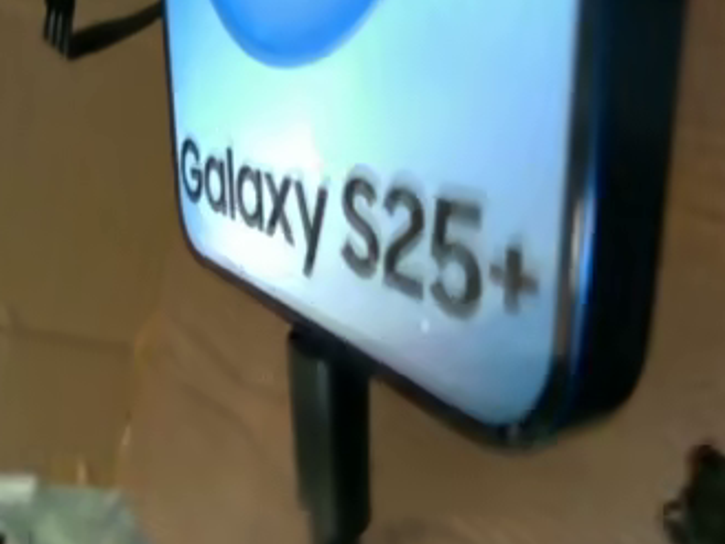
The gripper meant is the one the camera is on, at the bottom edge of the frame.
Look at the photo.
Q: How much should the end effector move right or left, up or down, and forward or back to get to the phone at (426,25) (meters)? Return JSON. Count right and down and forward as positive.
A: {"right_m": 0.009, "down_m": -0.066, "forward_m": -0.019}
